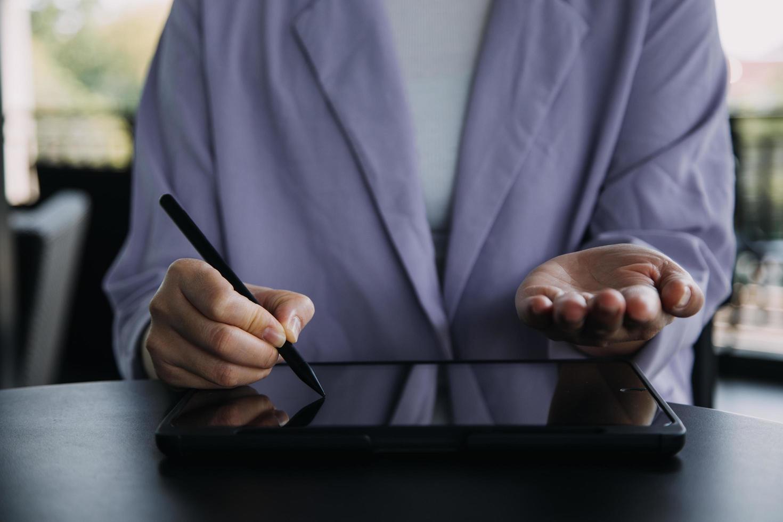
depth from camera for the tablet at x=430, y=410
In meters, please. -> 0.505 meters
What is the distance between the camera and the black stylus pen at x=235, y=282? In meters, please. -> 0.573 meters
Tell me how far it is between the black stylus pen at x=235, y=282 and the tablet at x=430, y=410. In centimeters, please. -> 13.2 centimeters
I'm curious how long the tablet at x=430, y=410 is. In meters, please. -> 0.228 meters
